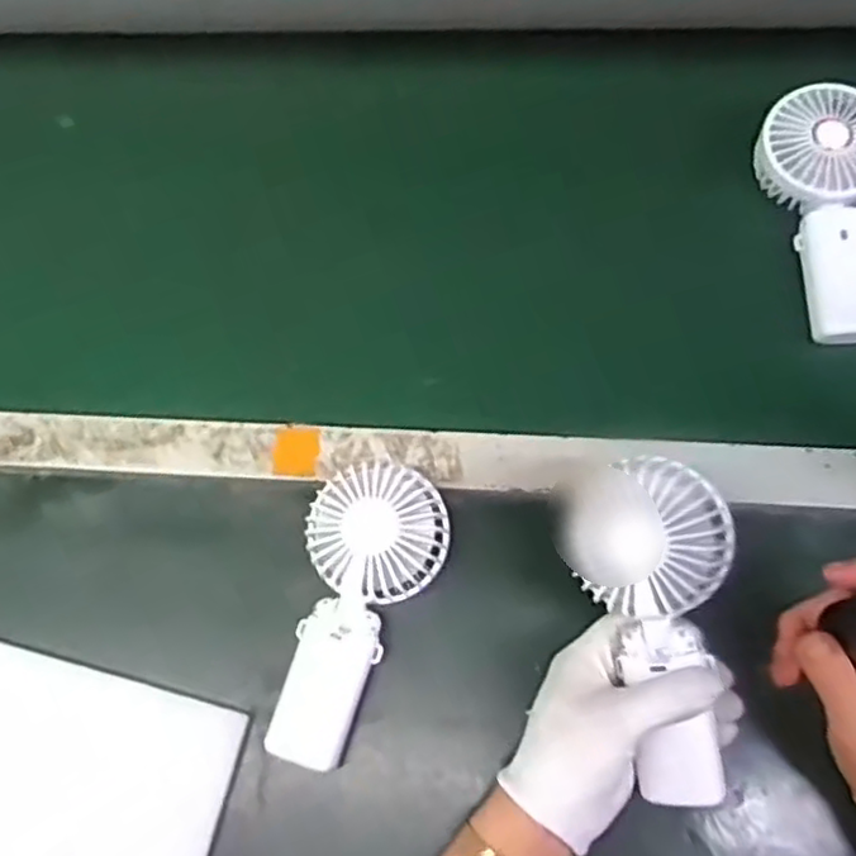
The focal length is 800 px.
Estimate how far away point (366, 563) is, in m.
0.467
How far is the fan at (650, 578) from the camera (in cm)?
43.3
